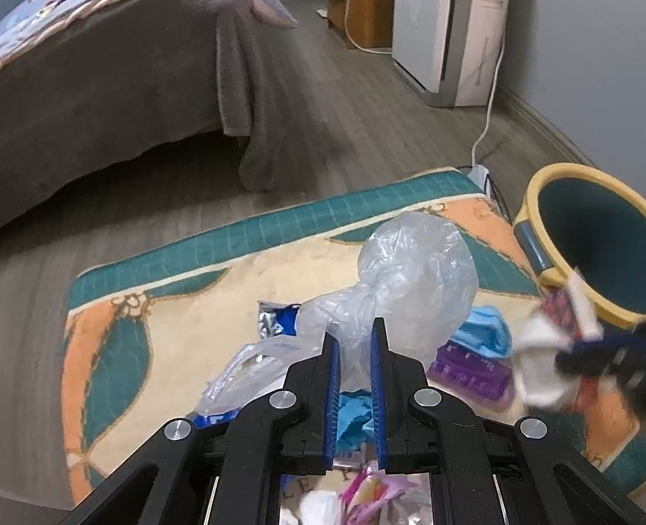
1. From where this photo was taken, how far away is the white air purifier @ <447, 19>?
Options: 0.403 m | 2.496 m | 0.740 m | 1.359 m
0.740 m
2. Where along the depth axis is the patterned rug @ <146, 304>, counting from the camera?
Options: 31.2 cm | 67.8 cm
31.2 cm
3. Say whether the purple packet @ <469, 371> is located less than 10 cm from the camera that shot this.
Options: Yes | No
No
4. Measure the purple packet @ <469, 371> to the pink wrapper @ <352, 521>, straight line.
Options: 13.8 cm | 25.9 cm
13.8 cm
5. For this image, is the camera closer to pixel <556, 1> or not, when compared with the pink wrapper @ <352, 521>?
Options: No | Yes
No
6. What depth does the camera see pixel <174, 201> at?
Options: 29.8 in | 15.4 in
29.8 in
